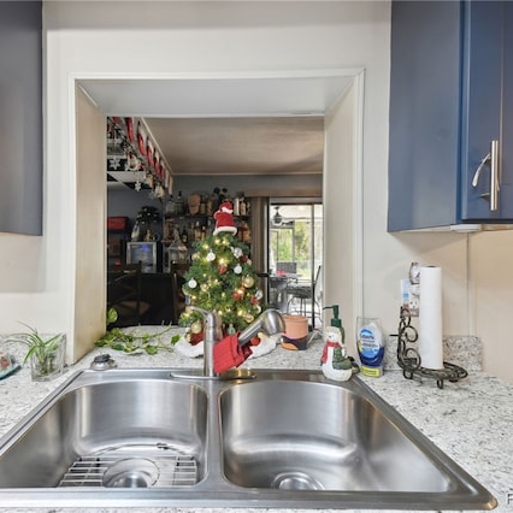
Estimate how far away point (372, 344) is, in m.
1.046
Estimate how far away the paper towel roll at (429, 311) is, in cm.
100.1
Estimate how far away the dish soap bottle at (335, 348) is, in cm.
103.2
